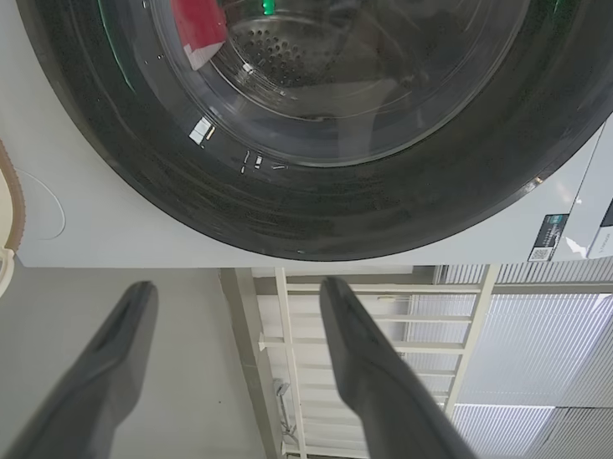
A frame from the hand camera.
I want to know how far the surface at (504, 107) is from the camera. [cm] Leave out the unit.
37.1

Tell me how far into the scene the surface at (318, 181) sits, measured from the camera. [cm] Leave out the unit.
42.0

What distance is there between the surface at (198, 77) and the surface at (266, 104) (cm)? Leave out the unit.
7.8

